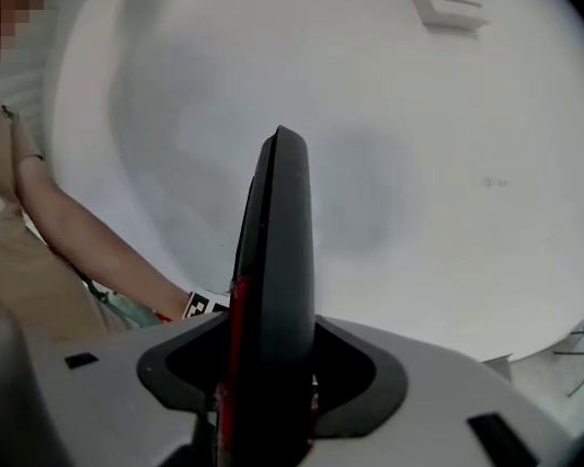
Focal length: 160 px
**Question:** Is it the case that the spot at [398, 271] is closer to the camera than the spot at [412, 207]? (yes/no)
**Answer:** No

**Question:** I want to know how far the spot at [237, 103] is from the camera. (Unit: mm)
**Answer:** Around 221 mm

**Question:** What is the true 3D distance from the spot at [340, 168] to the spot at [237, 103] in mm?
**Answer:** Around 198 mm

